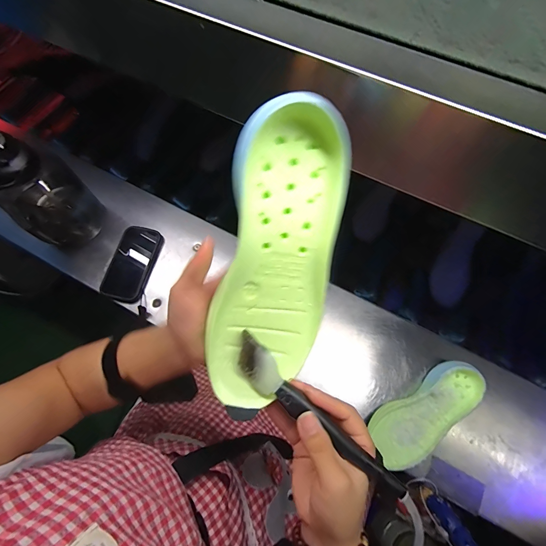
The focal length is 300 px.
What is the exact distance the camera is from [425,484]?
0.48 metres

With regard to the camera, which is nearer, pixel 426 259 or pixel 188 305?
pixel 188 305

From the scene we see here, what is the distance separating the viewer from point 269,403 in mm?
261

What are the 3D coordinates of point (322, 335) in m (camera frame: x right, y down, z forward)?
(0.092, 0.118, 0.567)

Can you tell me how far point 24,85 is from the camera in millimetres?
863

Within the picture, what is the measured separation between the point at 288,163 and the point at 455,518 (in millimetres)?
512

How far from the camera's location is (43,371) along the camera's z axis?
1.053 feet

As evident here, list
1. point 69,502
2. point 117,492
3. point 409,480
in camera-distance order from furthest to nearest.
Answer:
1. point 409,480
2. point 117,492
3. point 69,502

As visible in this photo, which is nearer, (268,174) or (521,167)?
(268,174)

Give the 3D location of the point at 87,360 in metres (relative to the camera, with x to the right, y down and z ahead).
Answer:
(-0.203, 0.095, 0.329)

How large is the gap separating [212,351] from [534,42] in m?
0.36

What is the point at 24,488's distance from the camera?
0.705 ft

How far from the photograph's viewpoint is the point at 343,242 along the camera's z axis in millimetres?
652

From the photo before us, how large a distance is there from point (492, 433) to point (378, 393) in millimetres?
195

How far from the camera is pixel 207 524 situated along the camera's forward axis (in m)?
0.35

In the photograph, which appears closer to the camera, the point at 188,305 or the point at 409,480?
the point at 188,305

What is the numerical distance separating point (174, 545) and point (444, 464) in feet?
1.42

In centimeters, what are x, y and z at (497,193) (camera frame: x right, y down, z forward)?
(39.2, -13.9, 53.1)

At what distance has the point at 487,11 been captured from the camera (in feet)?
0.84

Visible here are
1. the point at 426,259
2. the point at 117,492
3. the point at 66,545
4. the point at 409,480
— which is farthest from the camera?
the point at 426,259

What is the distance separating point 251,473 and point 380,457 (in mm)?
200

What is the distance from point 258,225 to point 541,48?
0.854 ft

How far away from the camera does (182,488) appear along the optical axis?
32.8 cm
